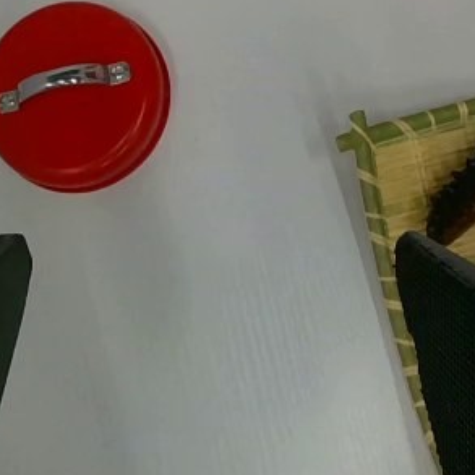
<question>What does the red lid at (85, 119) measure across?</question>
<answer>Roughly 10.4 cm.</answer>
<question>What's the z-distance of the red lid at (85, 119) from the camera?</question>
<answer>Roughly 34.3 cm.</answer>
